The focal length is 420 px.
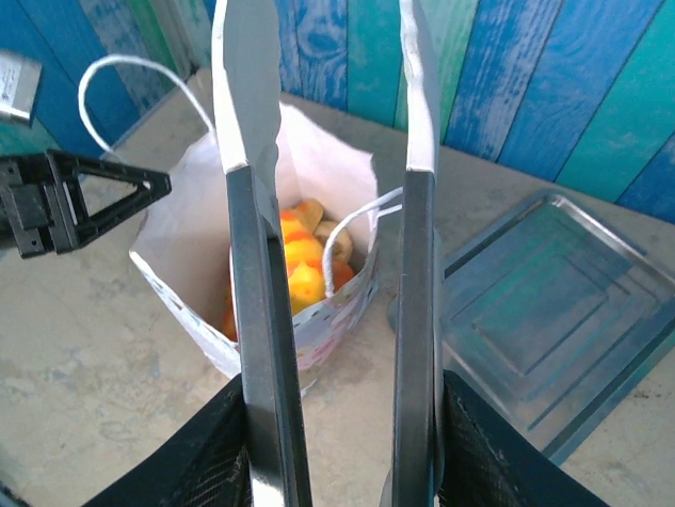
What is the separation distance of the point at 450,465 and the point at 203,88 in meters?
0.87

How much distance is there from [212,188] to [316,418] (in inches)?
11.44

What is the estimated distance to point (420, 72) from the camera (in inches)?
4.07

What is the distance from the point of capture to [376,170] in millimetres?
685

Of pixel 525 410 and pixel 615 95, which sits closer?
pixel 525 410

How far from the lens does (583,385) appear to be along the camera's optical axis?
0.50 metres

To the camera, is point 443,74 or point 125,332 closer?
point 125,332

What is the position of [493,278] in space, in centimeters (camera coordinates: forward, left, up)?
(57.4, -21.4, -3.4)

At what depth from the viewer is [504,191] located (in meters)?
0.65

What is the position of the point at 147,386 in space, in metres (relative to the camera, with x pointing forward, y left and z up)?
(0.521, 0.237, -0.166)

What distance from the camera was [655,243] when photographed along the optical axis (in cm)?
59.1

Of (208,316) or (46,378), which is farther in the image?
(46,378)

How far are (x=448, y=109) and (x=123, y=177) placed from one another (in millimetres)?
530

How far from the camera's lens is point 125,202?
300 millimetres

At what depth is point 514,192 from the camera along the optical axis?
650mm

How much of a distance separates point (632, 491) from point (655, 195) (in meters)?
0.41

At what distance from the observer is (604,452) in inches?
18.13

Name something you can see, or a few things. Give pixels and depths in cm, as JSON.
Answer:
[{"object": "tray", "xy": [542, 317], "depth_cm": 54.3}]
